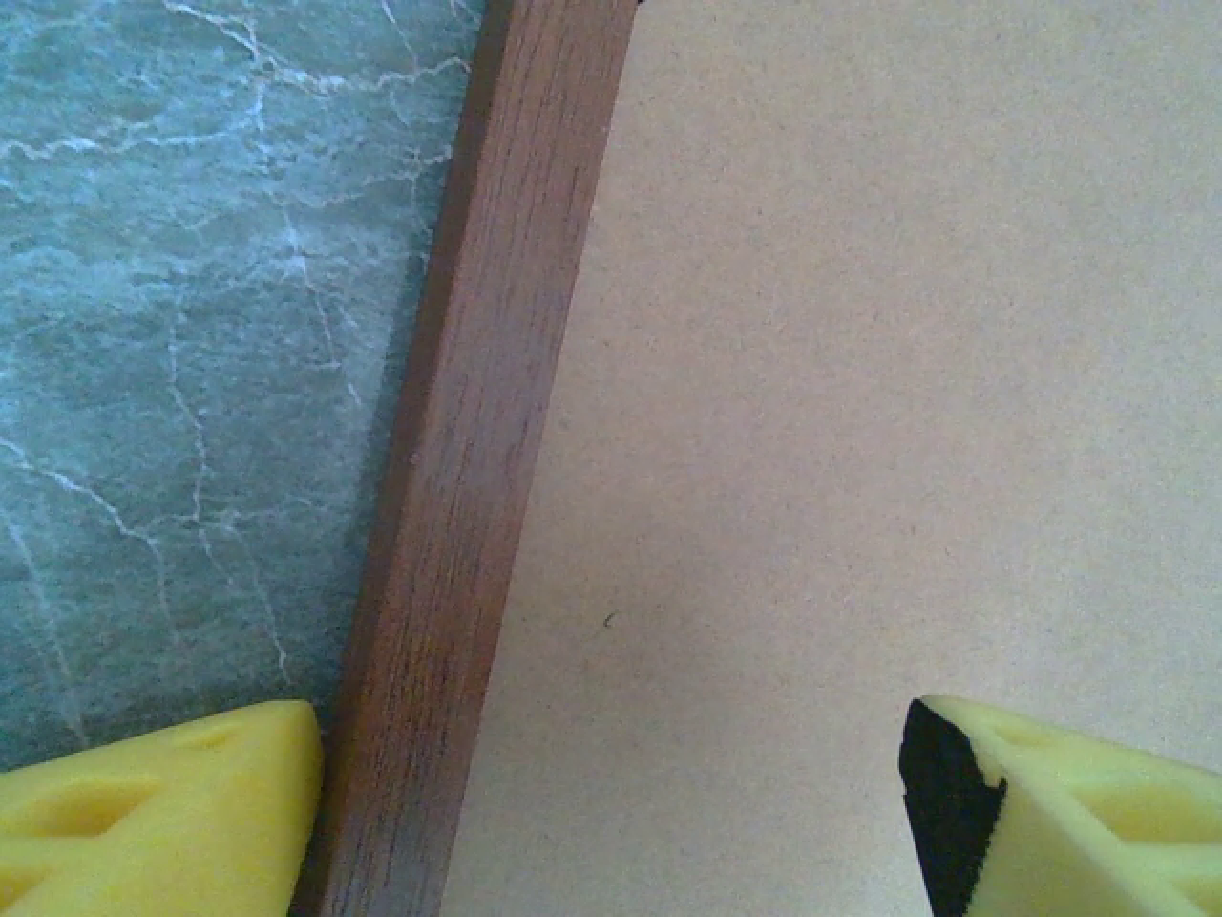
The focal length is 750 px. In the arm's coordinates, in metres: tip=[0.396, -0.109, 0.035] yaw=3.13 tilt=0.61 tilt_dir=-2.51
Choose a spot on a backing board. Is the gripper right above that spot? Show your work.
Backing board: pixel (900, 344)
Going straight down, the gripper lands at: (543, 681)
Offset right in the image ≈ 0.069 m
Offset up in the image ≈ 0.050 m
Image right, in the arm's axes = (cos(yaw), sin(yaw)) = (cos(3.13), sin(3.13)) = (-1.000, 0.012)
Image up, in the arm's axes = (-sin(yaw), cos(yaw)) = (-0.012, -1.000)
Move = offset right · image right + offset up · image up = 0.069 · (-1.000, 0.012) + 0.050 · (-0.012, -1.000) = (-0.070, -0.049) m
Target = tip + move = (0.396, -0.109) + (-0.070, -0.049) = (0.326, -0.158) m
Length of the move = √((-0.070)² + (-0.049)²) = 0.085 m
Lined up (within 0.02 m)? 0.085 ≥ 0.02, so no
